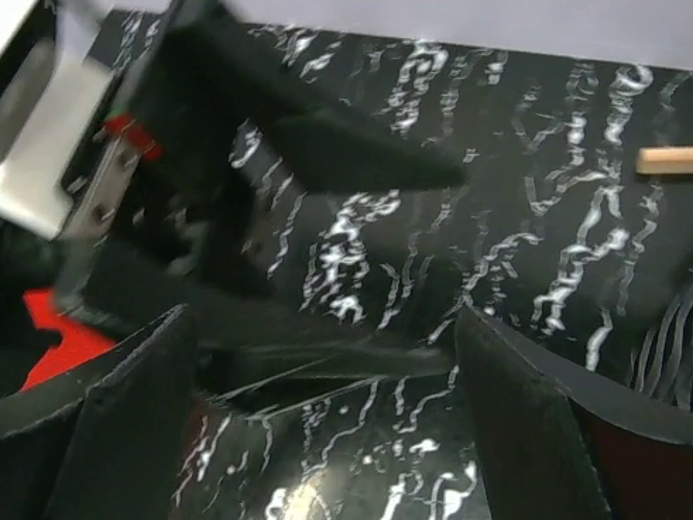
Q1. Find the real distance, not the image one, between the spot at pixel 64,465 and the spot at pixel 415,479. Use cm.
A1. 45.3 cm.

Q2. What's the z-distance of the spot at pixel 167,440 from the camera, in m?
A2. 0.118 m.

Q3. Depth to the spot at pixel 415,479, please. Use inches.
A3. 19.1 in.

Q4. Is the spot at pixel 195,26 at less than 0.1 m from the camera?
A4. No.

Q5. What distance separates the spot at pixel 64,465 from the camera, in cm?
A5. 7.3 cm.

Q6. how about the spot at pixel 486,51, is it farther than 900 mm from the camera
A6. No.

